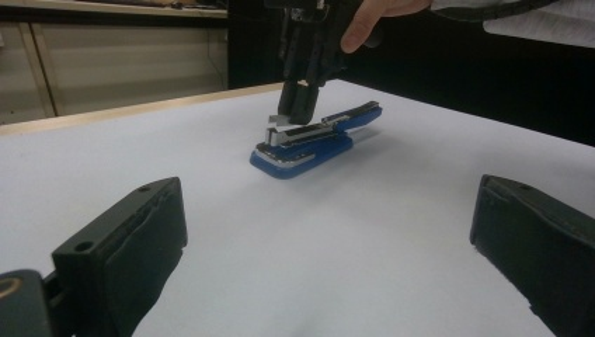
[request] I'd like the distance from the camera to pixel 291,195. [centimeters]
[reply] 27.8 centimeters
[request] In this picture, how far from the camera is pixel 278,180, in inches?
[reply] 11.8 inches
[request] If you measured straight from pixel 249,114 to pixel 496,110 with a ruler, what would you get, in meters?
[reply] 0.646 meters
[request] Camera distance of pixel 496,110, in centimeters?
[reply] 75.1 centimeters
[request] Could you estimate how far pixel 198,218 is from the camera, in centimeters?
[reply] 23.7 centimeters
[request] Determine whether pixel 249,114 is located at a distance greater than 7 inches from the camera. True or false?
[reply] True
